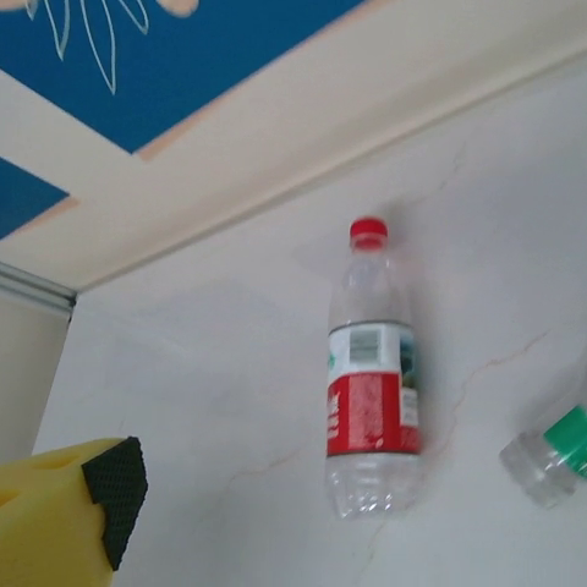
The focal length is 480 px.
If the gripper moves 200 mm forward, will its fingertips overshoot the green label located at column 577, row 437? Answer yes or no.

Yes

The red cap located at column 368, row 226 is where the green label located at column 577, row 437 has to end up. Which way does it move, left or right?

Left

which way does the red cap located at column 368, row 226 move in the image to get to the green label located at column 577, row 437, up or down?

Down

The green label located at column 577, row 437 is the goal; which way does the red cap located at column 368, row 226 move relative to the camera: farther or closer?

Closer

